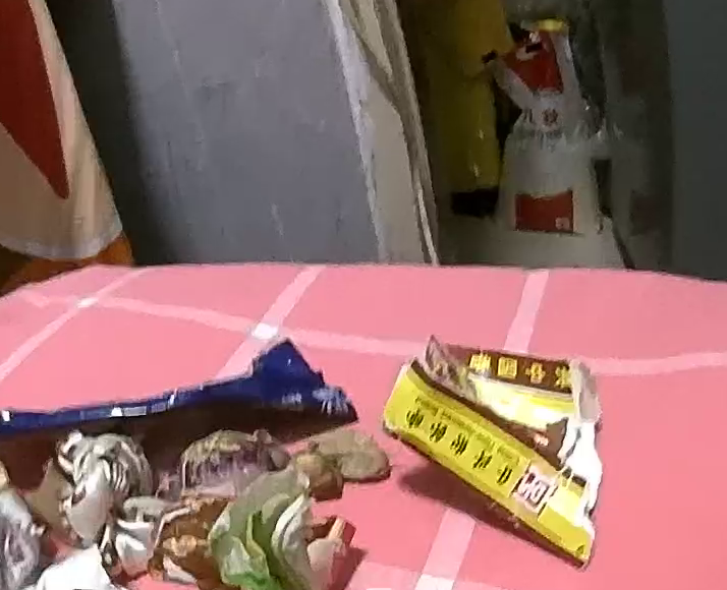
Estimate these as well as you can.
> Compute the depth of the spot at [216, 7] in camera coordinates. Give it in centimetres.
55.1
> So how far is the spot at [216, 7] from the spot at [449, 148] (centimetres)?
102.7
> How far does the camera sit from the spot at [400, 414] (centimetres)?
16.2
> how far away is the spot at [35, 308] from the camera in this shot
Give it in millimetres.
308
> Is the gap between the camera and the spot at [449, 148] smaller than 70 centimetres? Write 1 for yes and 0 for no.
0
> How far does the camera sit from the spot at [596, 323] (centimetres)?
23.8
